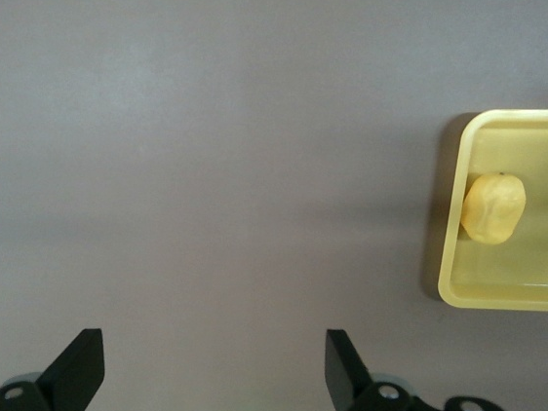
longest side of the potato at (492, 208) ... 8.7 cm
